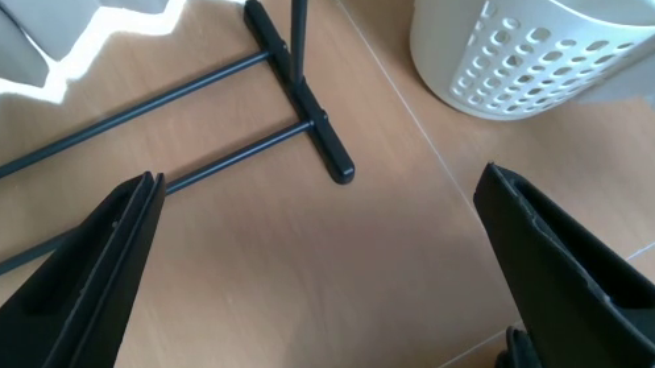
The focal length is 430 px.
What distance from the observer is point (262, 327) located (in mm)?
664

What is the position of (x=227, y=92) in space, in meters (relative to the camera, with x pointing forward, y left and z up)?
(0.792, 0.187, 0.169)

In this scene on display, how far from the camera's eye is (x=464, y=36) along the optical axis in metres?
0.633

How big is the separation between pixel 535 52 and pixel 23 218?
82.3cm

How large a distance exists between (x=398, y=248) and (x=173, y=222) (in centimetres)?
38.2

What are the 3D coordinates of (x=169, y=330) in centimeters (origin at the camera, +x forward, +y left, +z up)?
(64.9, 25.0, -23.1)

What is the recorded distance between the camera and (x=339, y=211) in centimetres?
73.9

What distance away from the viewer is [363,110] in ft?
2.643

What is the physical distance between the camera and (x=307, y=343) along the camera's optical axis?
66.2 cm

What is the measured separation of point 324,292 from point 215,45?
506mm

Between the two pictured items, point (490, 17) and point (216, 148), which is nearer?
point (490, 17)

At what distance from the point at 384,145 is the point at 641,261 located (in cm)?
46.6

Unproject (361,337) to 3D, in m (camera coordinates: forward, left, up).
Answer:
(0.674, -0.053, -0.241)

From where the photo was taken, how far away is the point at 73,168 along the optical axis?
2.358 feet

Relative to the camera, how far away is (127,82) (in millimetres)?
779

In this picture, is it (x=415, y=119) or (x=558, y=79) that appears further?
(x=415, y=119)

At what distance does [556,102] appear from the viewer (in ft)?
2.410

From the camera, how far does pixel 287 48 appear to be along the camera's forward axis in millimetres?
829

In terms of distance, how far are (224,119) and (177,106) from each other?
0.092m

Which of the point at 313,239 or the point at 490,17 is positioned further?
the point at 313,239

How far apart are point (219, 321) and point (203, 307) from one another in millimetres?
33
